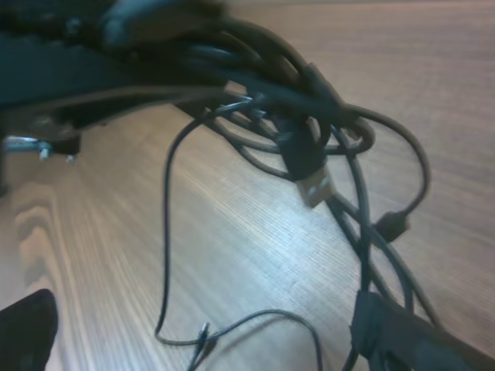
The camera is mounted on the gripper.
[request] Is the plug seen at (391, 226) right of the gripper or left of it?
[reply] right
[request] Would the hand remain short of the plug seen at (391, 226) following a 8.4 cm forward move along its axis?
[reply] yes
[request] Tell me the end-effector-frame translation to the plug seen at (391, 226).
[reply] 14.9 cm to the right, 7.5 cm down, 16.6 cm forward
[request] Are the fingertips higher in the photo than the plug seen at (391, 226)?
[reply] no
